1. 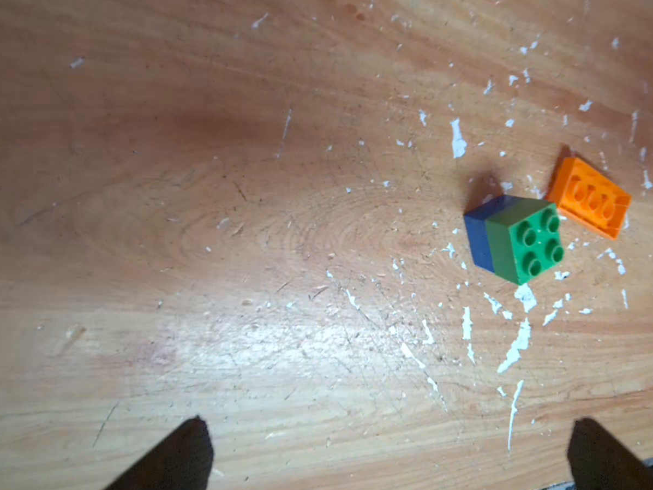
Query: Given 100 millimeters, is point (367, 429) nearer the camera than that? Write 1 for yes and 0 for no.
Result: 0
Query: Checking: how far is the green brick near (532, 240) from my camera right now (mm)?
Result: 166
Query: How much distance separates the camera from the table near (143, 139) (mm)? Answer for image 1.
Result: 154
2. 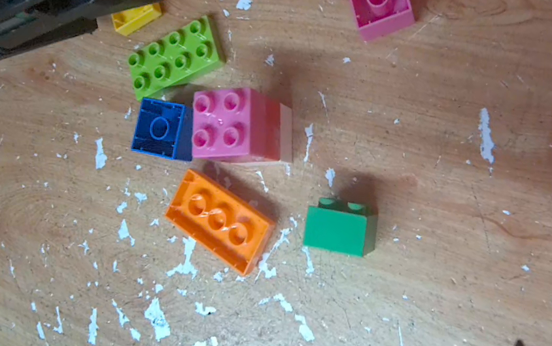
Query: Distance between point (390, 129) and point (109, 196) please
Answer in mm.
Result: 196
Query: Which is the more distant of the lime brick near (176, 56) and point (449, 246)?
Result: lime brick near (176, 56)
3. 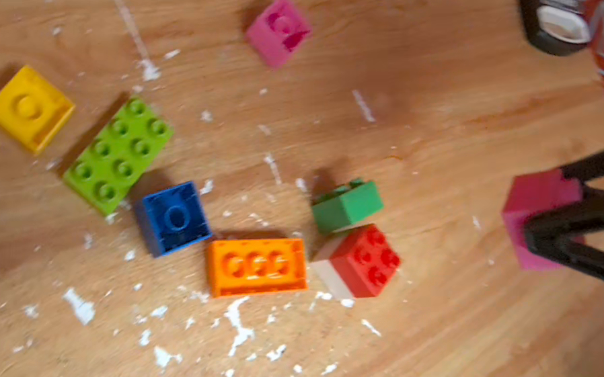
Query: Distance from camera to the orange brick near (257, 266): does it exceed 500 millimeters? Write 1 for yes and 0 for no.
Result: 0
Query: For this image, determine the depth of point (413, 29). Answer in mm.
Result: 435
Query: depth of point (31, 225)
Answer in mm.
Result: 212
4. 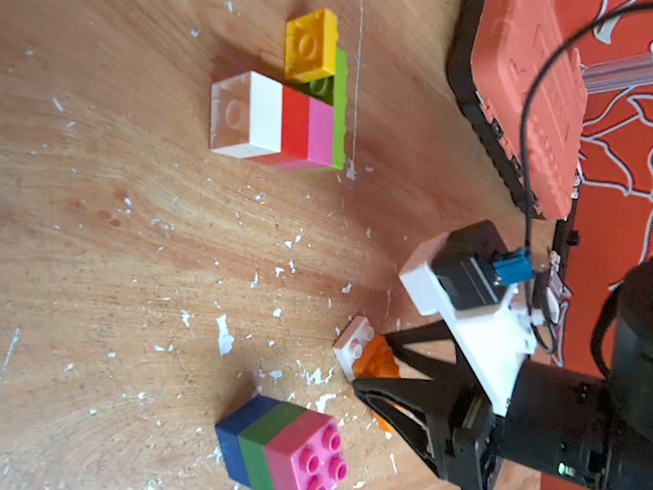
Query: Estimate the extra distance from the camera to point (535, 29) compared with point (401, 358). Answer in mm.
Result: 121
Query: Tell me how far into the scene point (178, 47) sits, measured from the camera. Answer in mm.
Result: 232
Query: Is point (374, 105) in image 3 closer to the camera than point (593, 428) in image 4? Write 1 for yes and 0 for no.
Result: 0
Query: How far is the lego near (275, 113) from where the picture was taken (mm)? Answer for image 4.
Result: 234
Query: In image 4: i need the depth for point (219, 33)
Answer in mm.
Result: 248
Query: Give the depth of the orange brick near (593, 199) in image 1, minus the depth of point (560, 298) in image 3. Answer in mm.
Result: -255
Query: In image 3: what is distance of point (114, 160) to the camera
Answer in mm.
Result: 237
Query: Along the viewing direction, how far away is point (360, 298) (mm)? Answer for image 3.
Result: 329
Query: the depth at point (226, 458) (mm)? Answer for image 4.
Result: 244
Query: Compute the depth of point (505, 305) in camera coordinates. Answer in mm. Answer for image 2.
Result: 219
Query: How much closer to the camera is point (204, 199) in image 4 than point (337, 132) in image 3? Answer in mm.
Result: 115
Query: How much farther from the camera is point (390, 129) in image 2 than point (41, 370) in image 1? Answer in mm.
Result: 85
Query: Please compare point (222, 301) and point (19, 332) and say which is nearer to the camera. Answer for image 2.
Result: point (222, 301)
